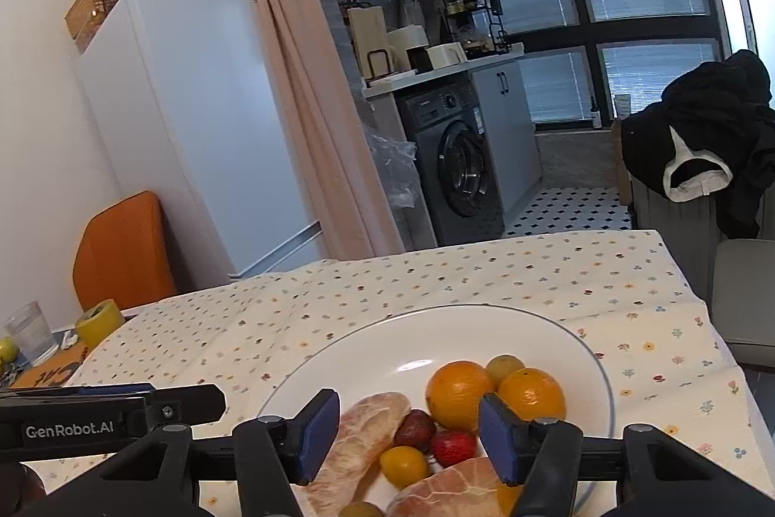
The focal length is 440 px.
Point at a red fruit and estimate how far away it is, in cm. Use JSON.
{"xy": [415, 433], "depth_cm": 23.3}
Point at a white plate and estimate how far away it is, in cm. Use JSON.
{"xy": [392, 354], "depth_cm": 30.7}
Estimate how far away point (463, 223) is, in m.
1.906
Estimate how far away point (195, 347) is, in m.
0.456
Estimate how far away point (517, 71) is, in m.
2.317
